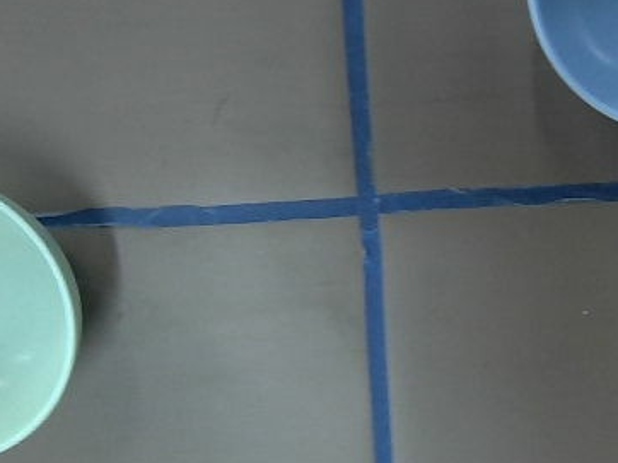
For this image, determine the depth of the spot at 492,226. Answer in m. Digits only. 0.400
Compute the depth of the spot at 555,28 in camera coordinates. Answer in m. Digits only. 0.356
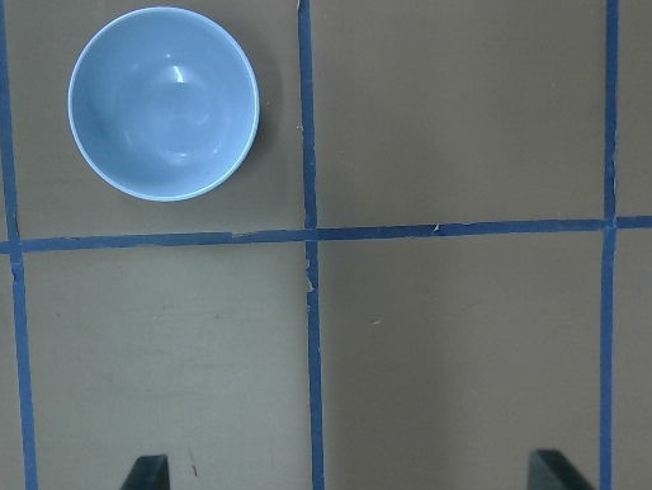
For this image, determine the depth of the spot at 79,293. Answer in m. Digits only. 0.471
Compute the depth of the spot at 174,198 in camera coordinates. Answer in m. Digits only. 0.410
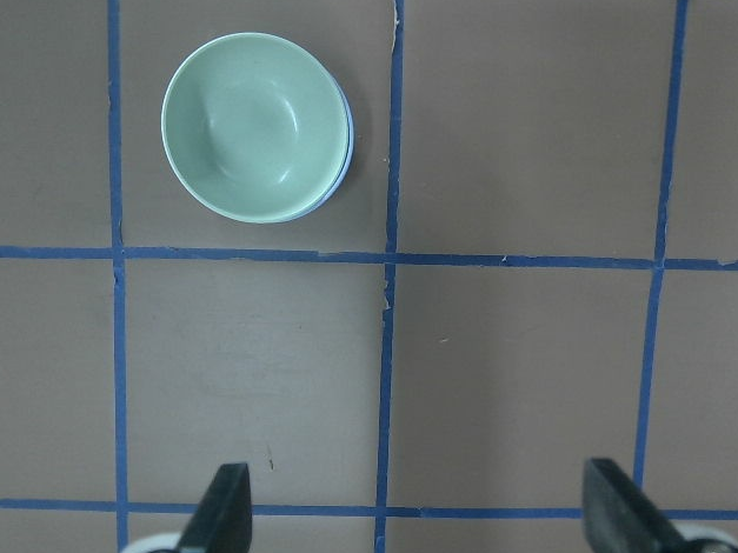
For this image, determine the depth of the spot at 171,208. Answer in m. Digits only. 0.480
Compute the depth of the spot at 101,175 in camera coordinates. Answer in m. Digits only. 0.476
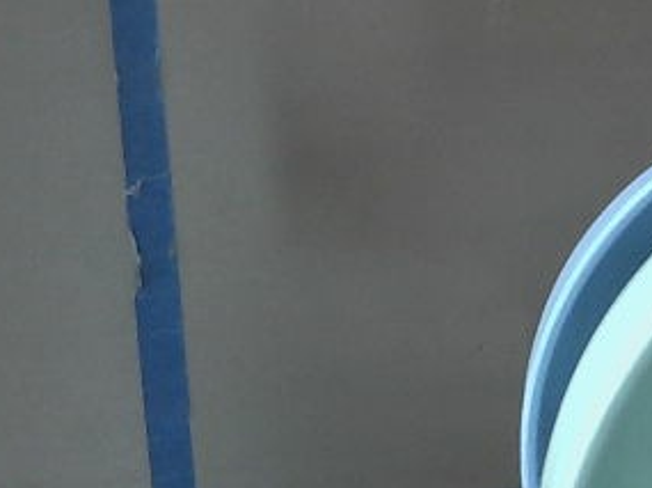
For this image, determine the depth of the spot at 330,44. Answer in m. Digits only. 0.236
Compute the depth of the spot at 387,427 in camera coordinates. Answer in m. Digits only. 0.256
